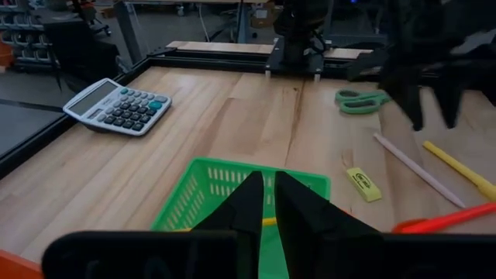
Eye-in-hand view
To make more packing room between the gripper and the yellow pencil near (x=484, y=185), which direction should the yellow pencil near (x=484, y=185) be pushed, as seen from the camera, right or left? Right
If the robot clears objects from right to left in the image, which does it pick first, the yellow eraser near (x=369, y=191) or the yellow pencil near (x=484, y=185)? The yellow pencil
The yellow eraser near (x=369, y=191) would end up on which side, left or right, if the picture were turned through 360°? Right
